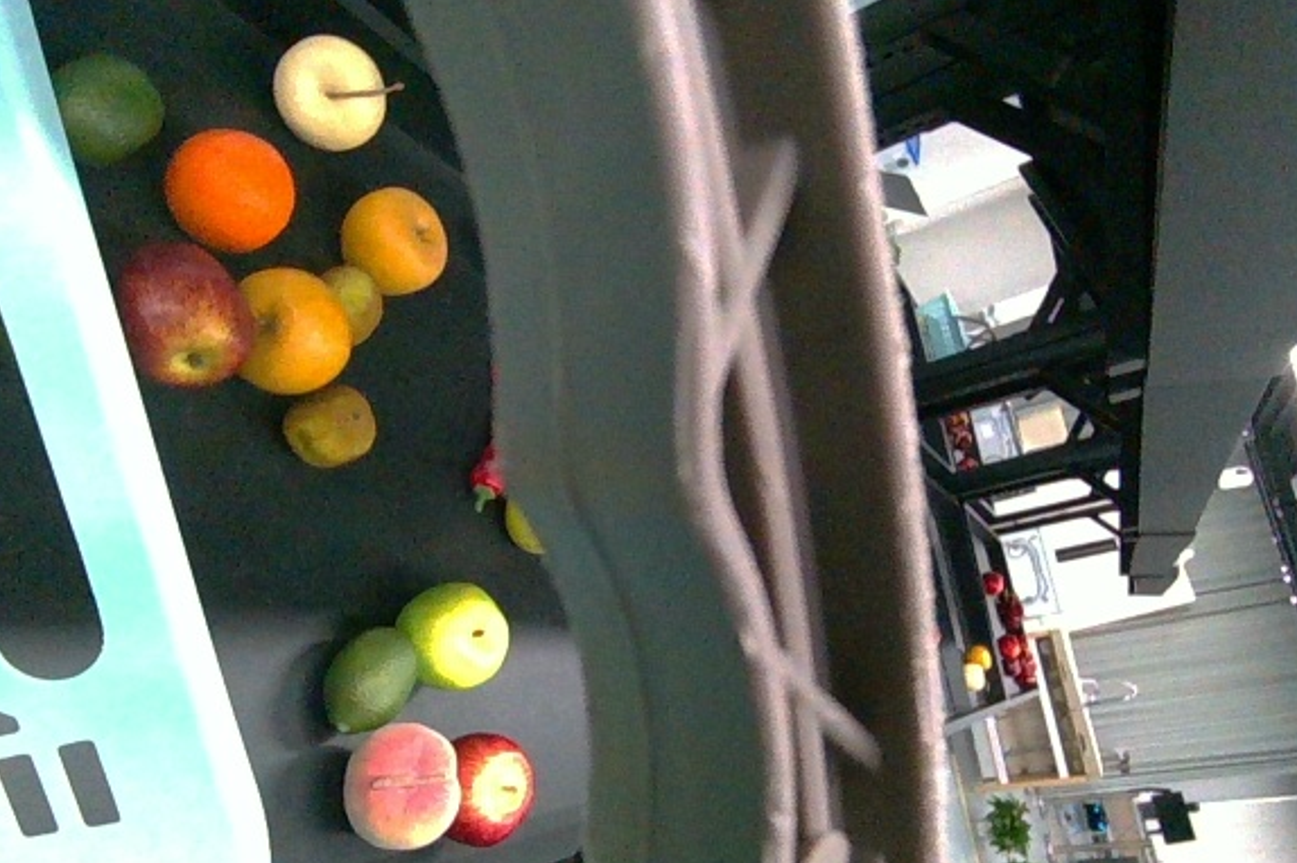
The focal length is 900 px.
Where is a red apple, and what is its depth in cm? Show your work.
Pixel: (186, 312)
Edge pixels: (166, 242), (205, 386)
Apparent span = √((205 - 166)² + (386 - 242)²) = 149 px
True span ≈ 8.2 cm
Distance = focal length × true span / apparent span = 900 × 8.2 / 149 = 49.5 cm
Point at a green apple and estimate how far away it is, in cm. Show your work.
Pixel: (457, 629)
Edge pixels: (435, 588), (478, 683)
Apparent span = √((478 - 435)² + (683 - 588)²) = 104 px
True span ≈ 7.5 cm
Distance = focal length × true span / apparent span = 900 × 7.5 / 104 = 64.9 cm
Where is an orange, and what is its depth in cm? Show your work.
Pixel: (227, 184)
Edge pixels: (166, 190), (294, 190)
Apparent span = 294 - 166 = 128 px
True span ≈ 7.7 cm
Distance = focal length × true span / apparent span = 900 × 7.7 / 128 = 54.1 cm
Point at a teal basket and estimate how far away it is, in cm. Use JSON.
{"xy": [91, 843], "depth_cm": 21.3}
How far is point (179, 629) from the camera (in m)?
0.20
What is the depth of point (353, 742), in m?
0.61
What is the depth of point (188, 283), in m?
0.50
